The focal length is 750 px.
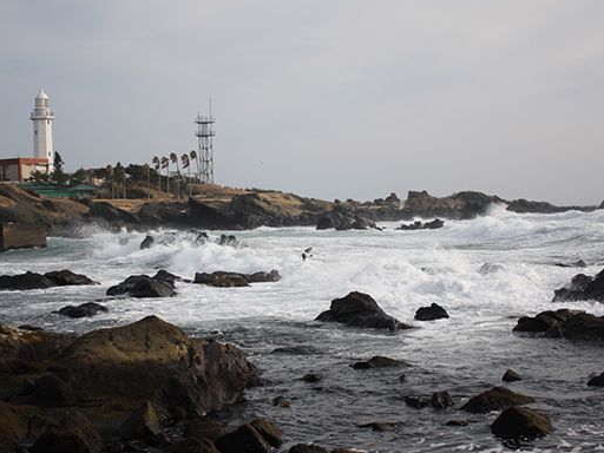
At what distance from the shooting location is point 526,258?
33303 mm

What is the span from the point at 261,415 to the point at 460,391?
10.4ft

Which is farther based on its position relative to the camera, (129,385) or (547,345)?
(547,345)

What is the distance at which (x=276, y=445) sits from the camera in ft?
29.3

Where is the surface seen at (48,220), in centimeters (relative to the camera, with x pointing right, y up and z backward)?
(-2301, 59, -6771)

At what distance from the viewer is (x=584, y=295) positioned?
20.9 meters

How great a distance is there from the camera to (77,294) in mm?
25013

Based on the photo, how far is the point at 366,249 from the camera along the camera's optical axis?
1748 inches

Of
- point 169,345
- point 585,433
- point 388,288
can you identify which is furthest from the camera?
point 388,288

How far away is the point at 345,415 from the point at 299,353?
14.8 ft

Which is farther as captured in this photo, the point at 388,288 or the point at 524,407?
the point at 388,288

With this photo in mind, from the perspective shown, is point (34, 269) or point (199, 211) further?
point (199, 211)

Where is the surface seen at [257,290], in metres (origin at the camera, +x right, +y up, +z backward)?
(-1.50, -2.18, -25.32)

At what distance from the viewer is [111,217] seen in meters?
74.0

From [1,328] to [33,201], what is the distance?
204ft

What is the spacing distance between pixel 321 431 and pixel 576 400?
12.8ft

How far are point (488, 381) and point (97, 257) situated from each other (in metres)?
34.8

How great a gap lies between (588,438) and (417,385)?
327cm

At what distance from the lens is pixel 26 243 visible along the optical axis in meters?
50.6

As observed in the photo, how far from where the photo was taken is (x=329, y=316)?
18.7m

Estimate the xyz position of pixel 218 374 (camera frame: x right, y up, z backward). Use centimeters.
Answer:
(-126, -225, -1132)

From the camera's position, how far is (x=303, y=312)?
20416 mm

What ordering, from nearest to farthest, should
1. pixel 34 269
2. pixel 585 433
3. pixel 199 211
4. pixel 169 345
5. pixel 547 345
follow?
1. pixel 585 433
2. pixel 169 345
3. pixel 547 345
4. pixel 34 269
5. pixel 199 211
